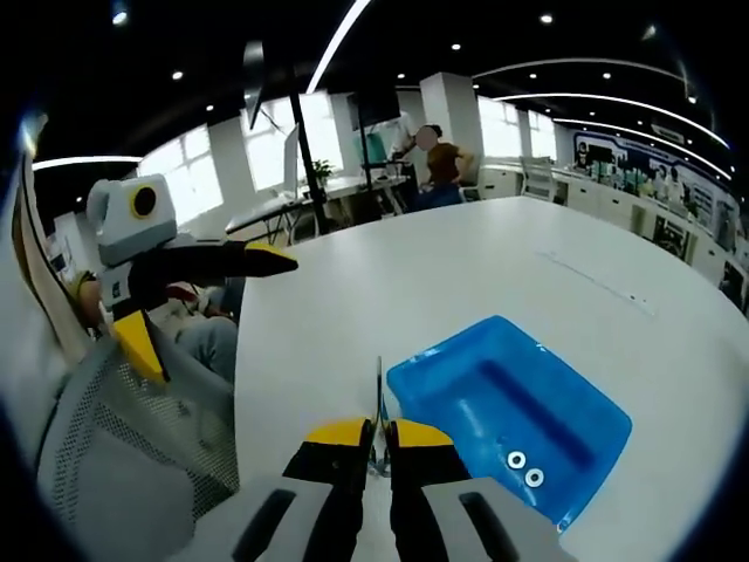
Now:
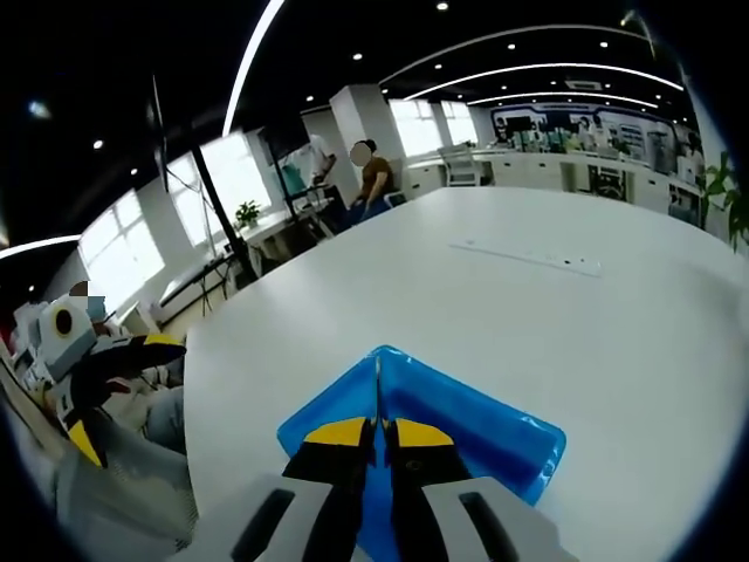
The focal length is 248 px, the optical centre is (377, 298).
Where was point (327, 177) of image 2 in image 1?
[407, 155]
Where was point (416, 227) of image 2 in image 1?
[500, 225]
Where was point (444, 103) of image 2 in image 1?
[531, 113]
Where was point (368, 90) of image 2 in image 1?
[459, 81]
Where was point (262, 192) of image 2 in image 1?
[337, 155]
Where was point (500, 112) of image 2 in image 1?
[583, 137]
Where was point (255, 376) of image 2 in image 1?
[333, 320]
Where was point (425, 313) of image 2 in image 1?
[513, 303]
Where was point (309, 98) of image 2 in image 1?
[400, 76]
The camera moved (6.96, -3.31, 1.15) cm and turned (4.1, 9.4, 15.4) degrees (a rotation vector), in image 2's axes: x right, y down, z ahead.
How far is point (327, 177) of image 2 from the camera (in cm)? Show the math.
In image 1: (407, 155)
Lens distortion: too large to triangulate
Estimated depth ≈ 228.6 cm
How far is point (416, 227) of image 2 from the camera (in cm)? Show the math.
In image 1: (500, 225)
Lens distortion: too large to triangulate
Estimated depth ≈ 63.2 cm
